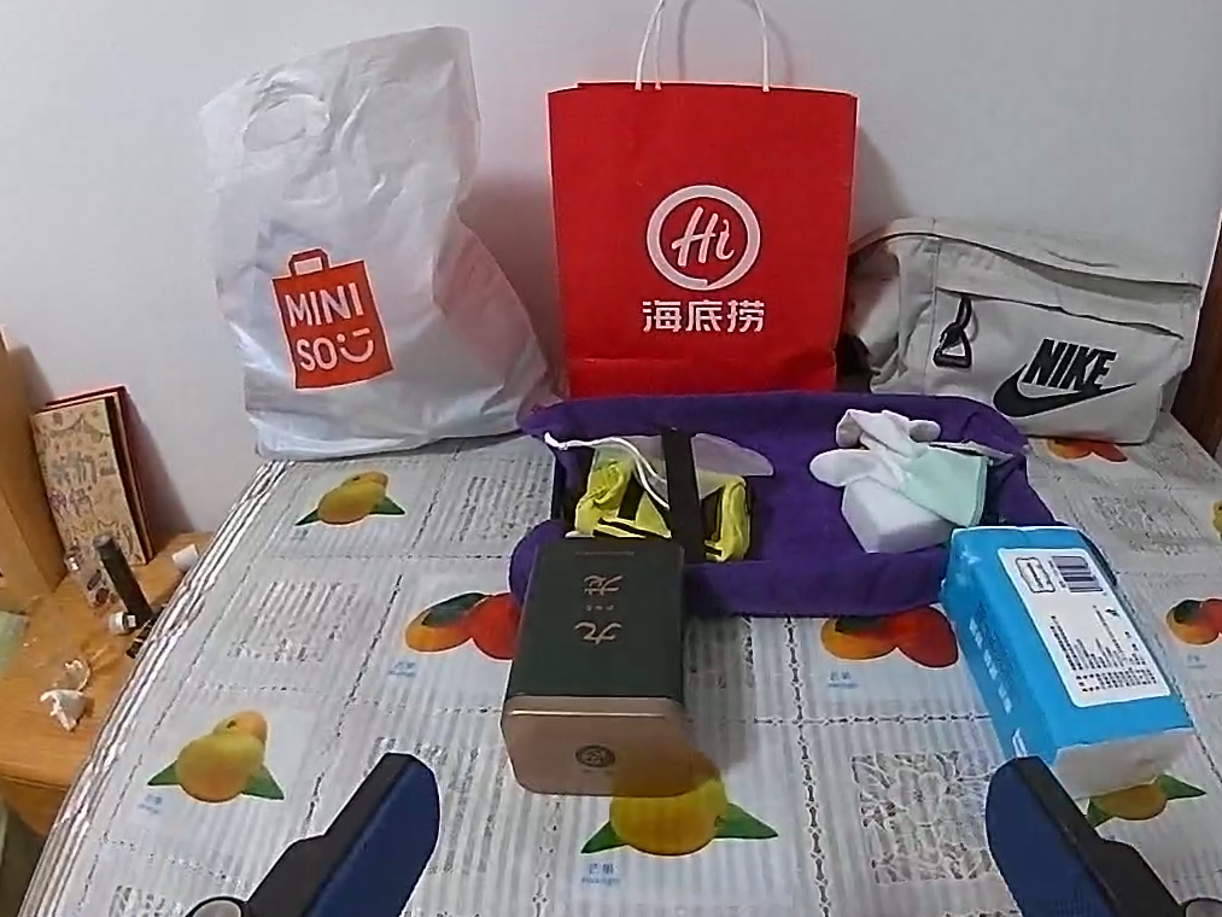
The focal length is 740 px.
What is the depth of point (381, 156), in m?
0.402
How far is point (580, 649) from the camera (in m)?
0.328
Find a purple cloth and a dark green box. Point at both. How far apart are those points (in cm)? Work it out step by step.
Purple cloth: pixel (820, 568), depth ≈ 41.8 cm
Dark green box: pixel (594, 653), depth ≈ 32.6 cm
Gap across the image ≈ 12.0 cm
Depth gap = 41.8 − 32.6 = 9.2 cm
Straight-line distance = √(gap across the image² + depth gap²) = √(12.0² + 9.2²) = 15.1 cm
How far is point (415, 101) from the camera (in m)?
0.389
